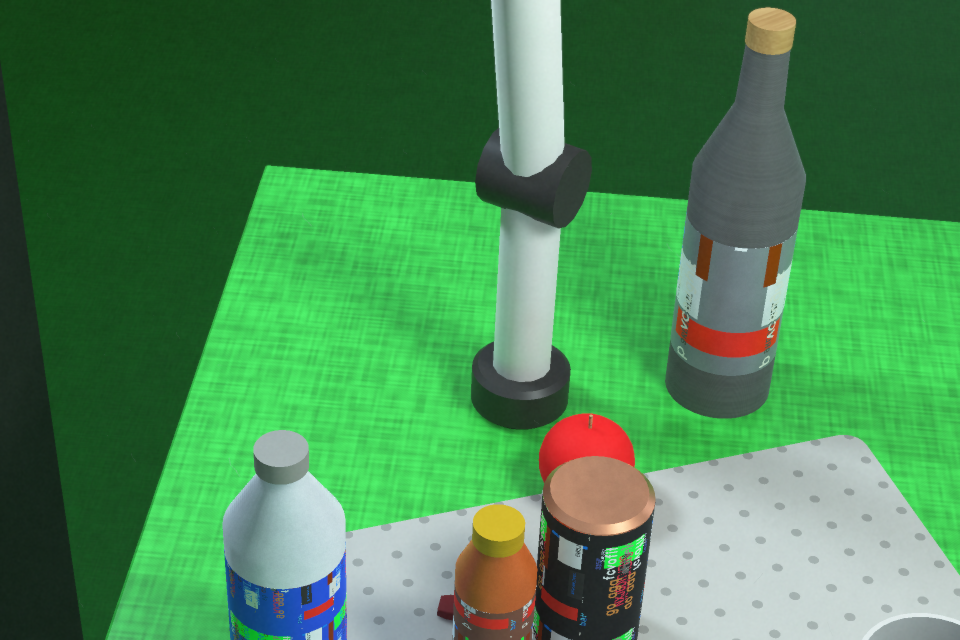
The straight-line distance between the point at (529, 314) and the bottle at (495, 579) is 25 cm.
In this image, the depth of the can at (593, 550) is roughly 106 cm.
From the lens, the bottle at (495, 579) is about 105 cm away.
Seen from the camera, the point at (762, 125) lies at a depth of 118 cm.
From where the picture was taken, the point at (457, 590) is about 107 cm away.
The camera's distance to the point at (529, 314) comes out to 124 cm.
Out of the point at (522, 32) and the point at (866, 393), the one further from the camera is the point at (866, 393).
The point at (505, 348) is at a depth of 127 cm.
